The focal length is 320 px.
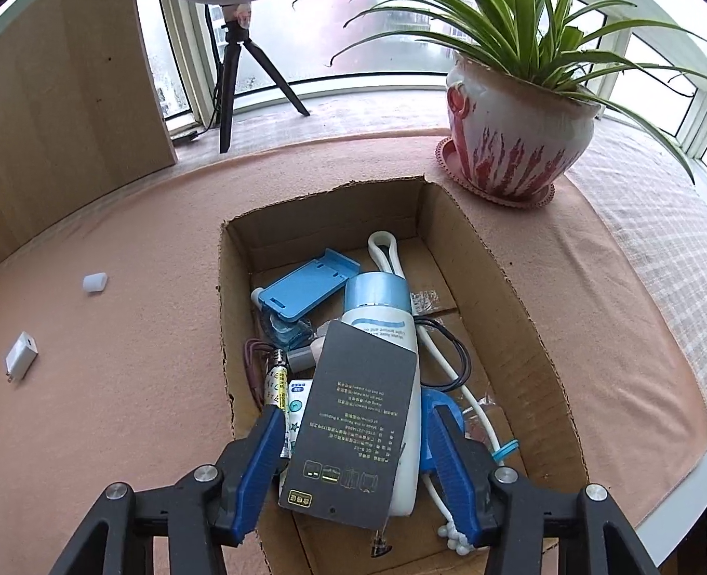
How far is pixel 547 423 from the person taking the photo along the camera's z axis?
151 millimetres

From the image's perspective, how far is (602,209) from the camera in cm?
33.6

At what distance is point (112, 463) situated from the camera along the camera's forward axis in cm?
17.4

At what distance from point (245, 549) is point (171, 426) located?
10.6 cm

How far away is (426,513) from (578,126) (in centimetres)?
33.3

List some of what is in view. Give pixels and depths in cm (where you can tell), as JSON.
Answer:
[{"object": "cap", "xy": [95, 282], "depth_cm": 26.9}, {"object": "cardboard box", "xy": [515, 301], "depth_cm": 17.7}, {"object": "blue holder", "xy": [309, 286], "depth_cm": 23.3}, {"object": "white bottle", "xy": [408, 462], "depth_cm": 13.5}, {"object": "flat black card", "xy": [354, 426], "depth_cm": 14.2}, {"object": "charger", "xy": [21, 356]}]

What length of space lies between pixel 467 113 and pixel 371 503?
1.004 ft

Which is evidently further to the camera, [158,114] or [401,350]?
[158,114]

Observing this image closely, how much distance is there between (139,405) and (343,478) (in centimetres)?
18.6

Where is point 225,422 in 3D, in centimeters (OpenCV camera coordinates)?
(-9.2, 9.3, 19.9)

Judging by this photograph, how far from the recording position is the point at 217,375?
22.0 centimetres

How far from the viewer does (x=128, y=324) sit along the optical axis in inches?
9.76

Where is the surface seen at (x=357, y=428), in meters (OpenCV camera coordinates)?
(0.002, 0.066, 0.141)

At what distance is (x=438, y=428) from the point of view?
97mm

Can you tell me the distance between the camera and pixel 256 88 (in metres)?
0.484

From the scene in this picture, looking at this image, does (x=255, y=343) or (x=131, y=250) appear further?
(x=131, y=250)

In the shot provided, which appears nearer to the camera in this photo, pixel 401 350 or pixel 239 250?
pixel 401 350

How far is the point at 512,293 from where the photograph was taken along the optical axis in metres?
0.180
